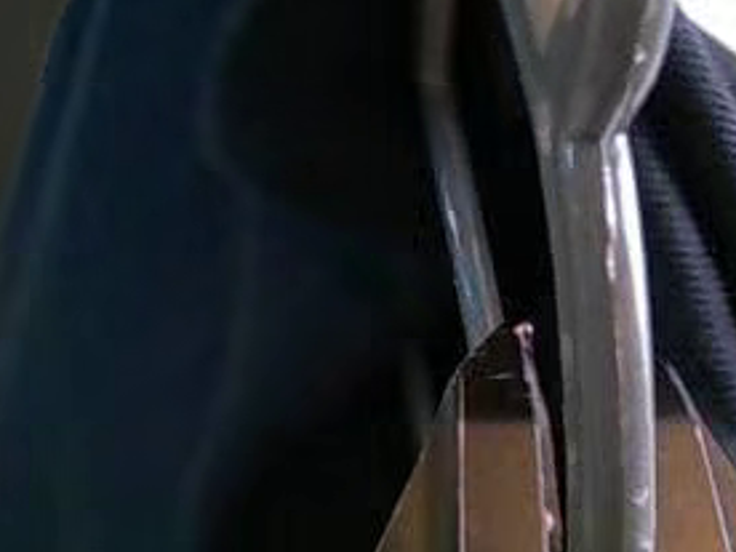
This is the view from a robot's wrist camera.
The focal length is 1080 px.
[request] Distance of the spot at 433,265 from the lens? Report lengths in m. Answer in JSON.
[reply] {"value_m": 0.119}
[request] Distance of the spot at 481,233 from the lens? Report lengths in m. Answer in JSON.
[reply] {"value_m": 0.110}
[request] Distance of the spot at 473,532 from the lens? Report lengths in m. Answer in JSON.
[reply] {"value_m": 0.073}
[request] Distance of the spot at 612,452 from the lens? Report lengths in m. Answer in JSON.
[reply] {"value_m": 0.069}
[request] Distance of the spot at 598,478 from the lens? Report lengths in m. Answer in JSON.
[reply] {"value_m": 0.070}
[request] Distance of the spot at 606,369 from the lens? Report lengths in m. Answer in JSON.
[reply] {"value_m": 0.069}
